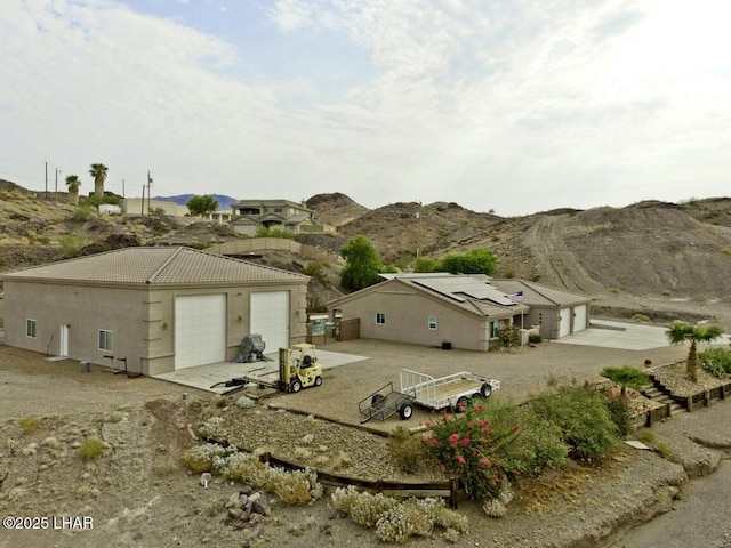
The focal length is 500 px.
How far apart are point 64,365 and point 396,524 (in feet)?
58.9

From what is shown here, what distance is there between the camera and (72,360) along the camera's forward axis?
2300cm

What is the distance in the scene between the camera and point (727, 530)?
13.0 metres

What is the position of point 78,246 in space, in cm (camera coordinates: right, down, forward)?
(-2827, -275, 4888)

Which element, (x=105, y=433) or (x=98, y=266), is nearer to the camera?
(x=105, y=433)

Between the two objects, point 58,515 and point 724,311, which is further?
point 724,311

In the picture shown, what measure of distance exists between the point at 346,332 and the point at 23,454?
2064cm

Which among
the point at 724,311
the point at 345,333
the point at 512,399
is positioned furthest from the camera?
the point at 724,311

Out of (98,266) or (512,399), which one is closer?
(512,399)

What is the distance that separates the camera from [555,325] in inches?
1287

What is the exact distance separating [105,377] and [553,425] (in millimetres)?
17079

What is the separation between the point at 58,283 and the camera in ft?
77.9

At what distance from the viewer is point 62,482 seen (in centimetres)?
1273

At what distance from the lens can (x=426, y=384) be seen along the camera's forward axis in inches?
689

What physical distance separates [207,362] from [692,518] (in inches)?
727

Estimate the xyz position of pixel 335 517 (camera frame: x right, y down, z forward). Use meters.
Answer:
(-0.72, 5.80, 11.82)

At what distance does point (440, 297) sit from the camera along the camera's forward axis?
1172 inches

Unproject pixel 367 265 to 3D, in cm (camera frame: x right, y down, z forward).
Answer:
(19, -93, 5412)

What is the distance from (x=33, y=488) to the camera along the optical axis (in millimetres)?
12438

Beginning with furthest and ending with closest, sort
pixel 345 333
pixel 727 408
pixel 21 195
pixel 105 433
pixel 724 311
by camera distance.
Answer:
pixel 21 195 → pixel 724 311 → pixel 345 333 → pixel 727 408 → pixel 105 433

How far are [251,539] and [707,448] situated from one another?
16293 millimetres

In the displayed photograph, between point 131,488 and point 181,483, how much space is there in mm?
1194

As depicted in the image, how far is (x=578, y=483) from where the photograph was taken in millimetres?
14055
